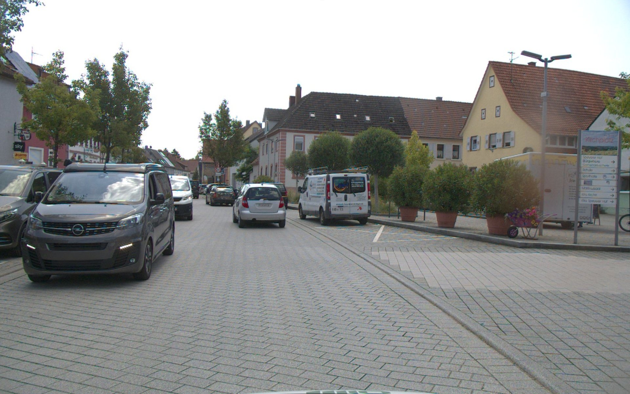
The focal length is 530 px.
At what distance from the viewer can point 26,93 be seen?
1553 cm

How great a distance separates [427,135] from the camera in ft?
196

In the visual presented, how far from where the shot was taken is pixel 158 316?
6.61 metres

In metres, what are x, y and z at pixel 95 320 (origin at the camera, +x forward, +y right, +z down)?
(6.39, -2.71, 1.46)

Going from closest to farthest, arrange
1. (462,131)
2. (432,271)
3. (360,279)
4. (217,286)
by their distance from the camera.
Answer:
(217,286)
(360,279)
(432,271)
(462,131)

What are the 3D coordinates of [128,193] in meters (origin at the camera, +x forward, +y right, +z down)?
(12.02, -4.35, -0.01)

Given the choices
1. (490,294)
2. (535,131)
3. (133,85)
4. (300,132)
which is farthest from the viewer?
(300,132)

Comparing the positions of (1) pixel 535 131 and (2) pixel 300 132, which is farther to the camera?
(2) pixel 300 132

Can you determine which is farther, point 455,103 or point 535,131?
point 455,103

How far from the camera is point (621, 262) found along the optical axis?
11405 mm

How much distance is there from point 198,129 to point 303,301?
169 ft

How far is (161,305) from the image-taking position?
23.5 ft

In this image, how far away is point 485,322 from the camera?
6256mm

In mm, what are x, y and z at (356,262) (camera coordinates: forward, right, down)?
(11413, 790, 1415)

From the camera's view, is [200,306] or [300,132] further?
[300,132]

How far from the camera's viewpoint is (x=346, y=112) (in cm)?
6013

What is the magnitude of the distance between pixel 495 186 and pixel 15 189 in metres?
12.9

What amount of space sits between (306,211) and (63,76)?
1092 cm

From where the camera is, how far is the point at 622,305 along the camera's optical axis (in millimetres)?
7288

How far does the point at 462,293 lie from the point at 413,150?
3882cm

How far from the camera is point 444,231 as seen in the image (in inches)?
660

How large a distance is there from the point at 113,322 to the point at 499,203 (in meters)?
11.5

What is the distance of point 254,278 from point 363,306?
2.63 metres
